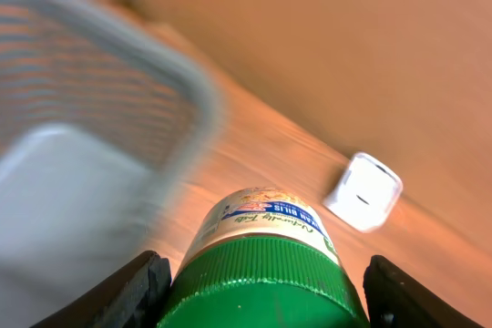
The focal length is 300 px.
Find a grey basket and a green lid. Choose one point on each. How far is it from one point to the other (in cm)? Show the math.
Grey basket: at (94, 105), depth ≈ 43.9 cm
Green lid: at (262, 281), depth ≈ 7.3 cm
Difference across the image ≈ 27.8 cm
Depth difference = 43.9 - 7.3 = 36.6 cm
Distance = √(difference across the image² + depth difference²) = √(27.8² + 36.6²) = 46.0 cm
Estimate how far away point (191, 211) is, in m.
0.531
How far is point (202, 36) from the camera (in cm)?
67.5
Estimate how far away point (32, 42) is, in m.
0.362
